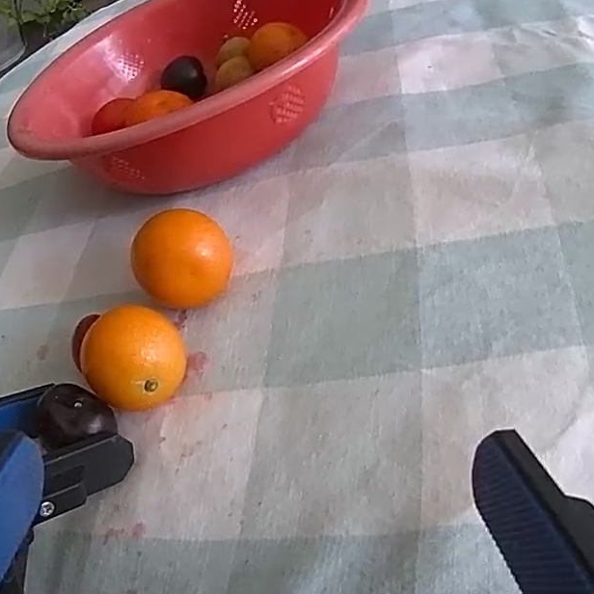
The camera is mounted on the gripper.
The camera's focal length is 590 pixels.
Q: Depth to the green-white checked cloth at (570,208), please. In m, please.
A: Looks like 0.196 m.
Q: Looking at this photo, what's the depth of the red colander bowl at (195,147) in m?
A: It's about 0.240 m away.
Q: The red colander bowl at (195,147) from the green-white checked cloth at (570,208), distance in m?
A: Close to 0.151 m.
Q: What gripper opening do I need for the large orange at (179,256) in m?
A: Approximately 0.038 m.
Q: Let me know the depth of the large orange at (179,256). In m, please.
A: Depth: 0.213 m.
